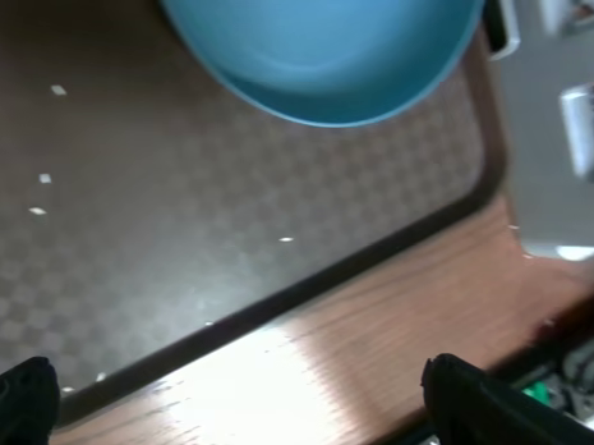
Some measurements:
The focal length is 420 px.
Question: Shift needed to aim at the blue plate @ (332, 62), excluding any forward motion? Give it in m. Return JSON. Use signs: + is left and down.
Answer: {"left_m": -0.064, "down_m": -0.052}

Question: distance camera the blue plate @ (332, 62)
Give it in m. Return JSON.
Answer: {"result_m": 0.279}

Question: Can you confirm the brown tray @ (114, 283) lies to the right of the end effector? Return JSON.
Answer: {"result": false}

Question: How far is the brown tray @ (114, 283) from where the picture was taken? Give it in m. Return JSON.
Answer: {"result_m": 0.265}

